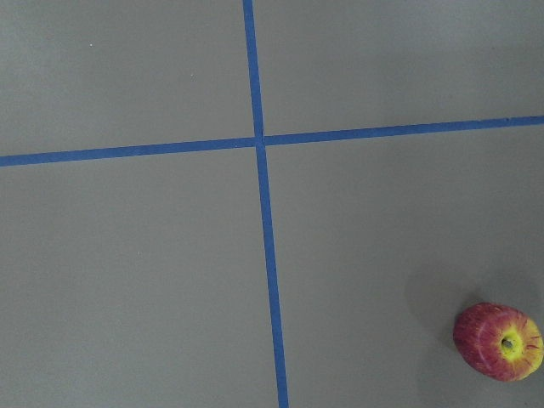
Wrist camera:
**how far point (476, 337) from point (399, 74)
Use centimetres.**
27.2 cm

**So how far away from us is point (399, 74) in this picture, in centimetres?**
41.8 cm

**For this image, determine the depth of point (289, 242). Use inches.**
16.0 in

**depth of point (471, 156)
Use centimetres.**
42.0 cm

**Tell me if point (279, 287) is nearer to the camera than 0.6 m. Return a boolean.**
True

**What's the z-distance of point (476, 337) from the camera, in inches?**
14.4 in

